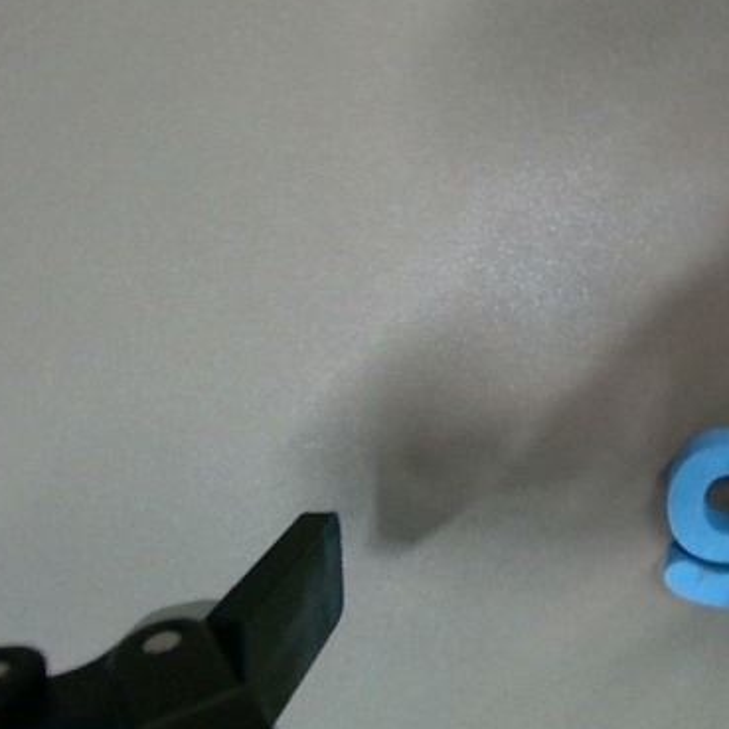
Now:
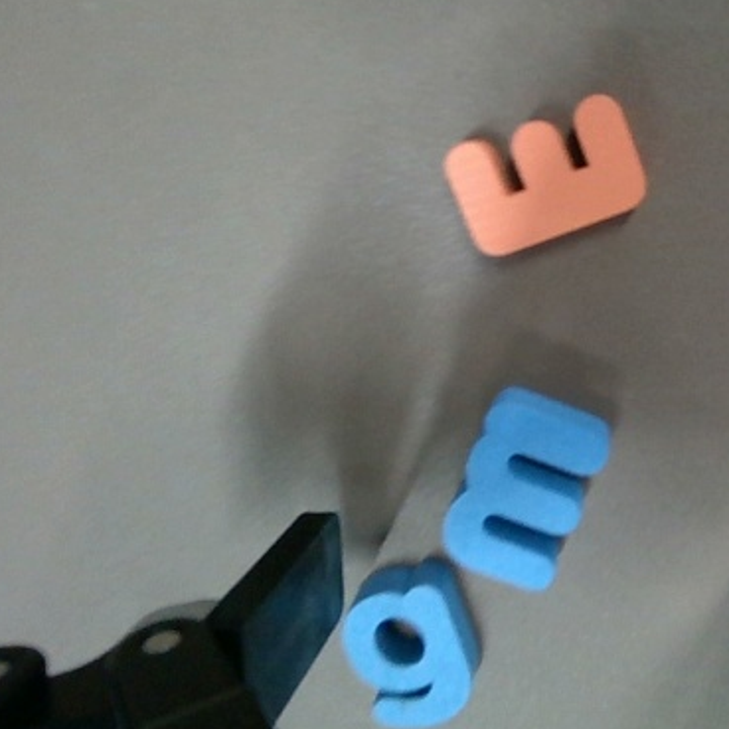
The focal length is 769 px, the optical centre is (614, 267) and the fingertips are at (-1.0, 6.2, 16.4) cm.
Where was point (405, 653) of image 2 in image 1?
[728, 519]
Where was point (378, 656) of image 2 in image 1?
[701, 513]
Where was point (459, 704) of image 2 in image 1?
out of view
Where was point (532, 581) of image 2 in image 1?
out of view
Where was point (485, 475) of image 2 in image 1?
out of view
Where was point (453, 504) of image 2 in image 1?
out of view
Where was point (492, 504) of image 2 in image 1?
out of view
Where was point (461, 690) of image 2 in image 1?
out of view
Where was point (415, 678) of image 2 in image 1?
[728, 549]
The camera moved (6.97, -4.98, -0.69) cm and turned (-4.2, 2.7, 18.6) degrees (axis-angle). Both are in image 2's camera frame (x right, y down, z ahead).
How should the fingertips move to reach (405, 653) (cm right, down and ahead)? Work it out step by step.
Same point in image 1: (728, 519)
Lens distortion: small
Without the rotation = (728, 519) rotated by (4.2, -2.7, -18.6) degrees = (753, 415)
Disparity in x = 753 - 405 = 348 px
Pixels from centre = 753 - 614 = 139 px
Depth = (focal length * move right - pixels from centre * move ahead) / disparity = (769 * 6.97 - 139 * (-0.69)) / 348 = (5359.93 - (-95.91)) / 348 = 5455.84 / 348 = 15.7 cm
Right of the camera = (x - centre x) * depth / focal length = (405 - 614) * 15.7 / 769 = -4.3 cm
Down from the camera = (y - centre y) * depth / focal length = (653 - 267) * 15.7 / 769 = 7.9 cm
From the fingertips = (right, down, depth) - fingertips = (-4.3, 7.9, 15.7) - (-1.0, 6.2, 16.4) = (-3.3, 1.7, -0.7) cm
Between the fingers? maybe
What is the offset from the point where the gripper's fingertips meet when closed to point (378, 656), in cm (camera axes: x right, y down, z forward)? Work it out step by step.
Same point in image 1: (701, 513)
Lens distortion: small
Without the rotation = (701, 513) rotated by (4.2, -2.7, -18.6) degrees = (727, 418)
Disparity in x = 727 - 378 = 349 px
Pixels from centre = 727 - 614 = 113 px
Depth = (focal length * move right - pixels from centre * move ahead) / disparity = (769 * 6.97 - 113 * (-0.69)) / 349 = (5359.93 - (-77.97)) / 349 = 5437.9 / 349 = 15.6 cm
Right of the camera = (x - centre x) * depth / focal length = (378 - 614) * 15.6 / 769 = -4.8 cm
Down from the camera = (y - centre y) * depth / focal length = (656 - 267) * 15.6 / 769 = 7.9 cm
From the fingertips = (right, down, depth) - fingertips = (-4.8, 7.9, 15.6) - (-1.0, 6.2, 16.4) = (-3.8, 1.7, -0.8) cm
Between the fingers? maybe
